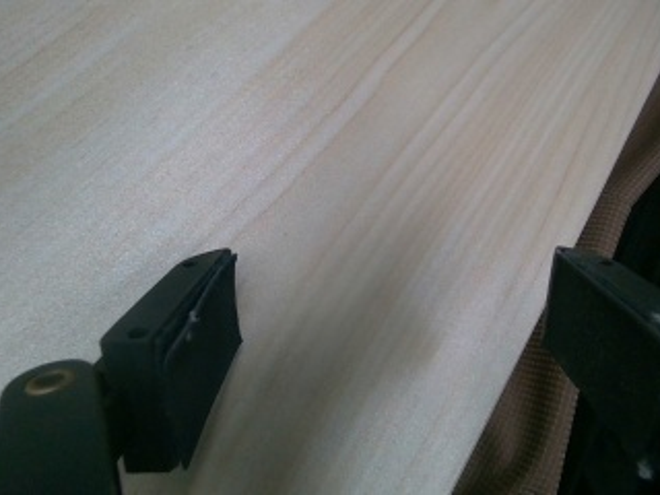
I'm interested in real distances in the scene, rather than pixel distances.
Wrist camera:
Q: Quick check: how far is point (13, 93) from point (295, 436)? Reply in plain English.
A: In the real scene, point (13, 93) and point (295, 436) are separated by 10.2 cm, point to point.
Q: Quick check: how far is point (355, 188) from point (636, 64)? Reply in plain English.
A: In the real scene, point (355, 188) and point (636, 64) are separated by 13.6 cm, point to point.
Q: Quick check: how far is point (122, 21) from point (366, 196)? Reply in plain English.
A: In the real scene, point (122, 21) and point (366, 196) are separated by 7.7 cm, point to point.
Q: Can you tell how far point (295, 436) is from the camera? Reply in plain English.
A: From the viewpoint of this photo, point (295, 436) is 10.3 cm away.
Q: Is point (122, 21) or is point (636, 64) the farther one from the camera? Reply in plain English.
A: Out of point (122, 21) and point (636, 64), the one further from the camera is point (636, 64).
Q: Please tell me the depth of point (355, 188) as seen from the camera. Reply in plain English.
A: The estimated depth of point (355, 188) from the camera is 12.3 cm.
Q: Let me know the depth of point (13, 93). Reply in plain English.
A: The range from the camera to point (13, 93) is 10.4 cm.
